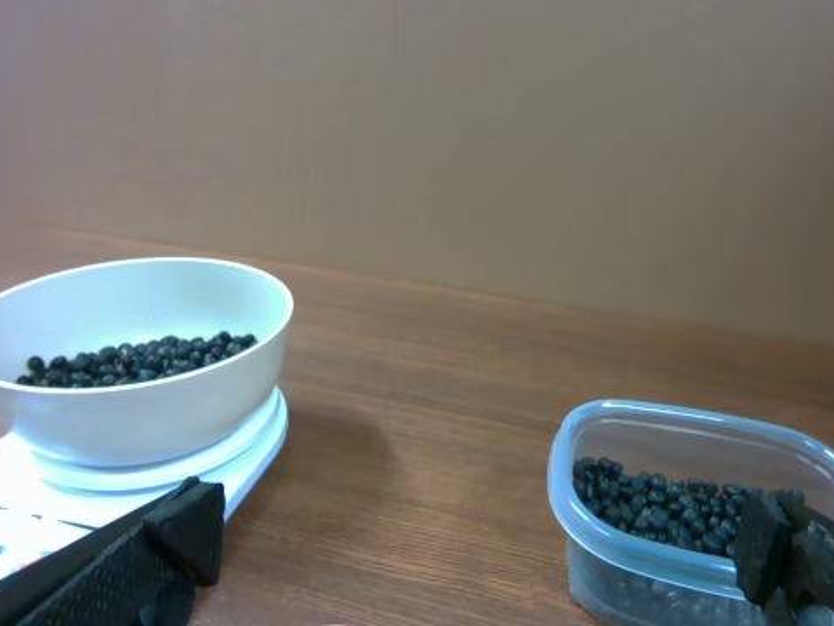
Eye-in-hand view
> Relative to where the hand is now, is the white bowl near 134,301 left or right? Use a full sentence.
The side of the gripper that the white bowl near 134,301 is on is the left.
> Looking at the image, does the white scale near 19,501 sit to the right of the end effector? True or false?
False.
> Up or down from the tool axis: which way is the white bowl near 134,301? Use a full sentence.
To aim directly at the white bowl near 134,301, the end effector must shift, in its own frame, down.
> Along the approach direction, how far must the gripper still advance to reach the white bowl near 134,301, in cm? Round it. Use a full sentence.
Only counting the approach direction, the white bowl near 134,301 is forward of the fingertip plane by 28 cm.
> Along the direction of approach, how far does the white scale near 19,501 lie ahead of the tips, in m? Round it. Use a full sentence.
The gripper's remaining advance to be level with the white scale near 19,501 is 0.15 m.
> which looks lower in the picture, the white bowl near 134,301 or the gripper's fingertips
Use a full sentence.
The gripper's fingertips are lower in the picture.
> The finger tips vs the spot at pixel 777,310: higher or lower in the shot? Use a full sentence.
In the shot, the finger tips appear lower than the spot at pixel 777,310.
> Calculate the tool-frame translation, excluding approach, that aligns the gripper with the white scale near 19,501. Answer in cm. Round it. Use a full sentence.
The alignment correction needed for the white scale near 19,501 in the tool frame is 24 cm left and 14 cm down.
